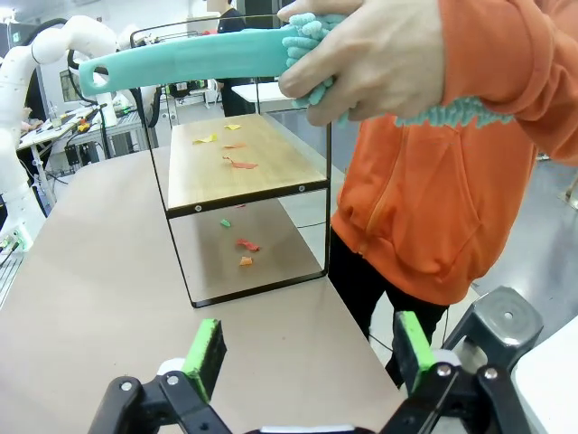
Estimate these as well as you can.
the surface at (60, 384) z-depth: 34.4 cm.
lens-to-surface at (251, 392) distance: 33.0 cm.
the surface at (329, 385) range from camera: 32.6 cm.
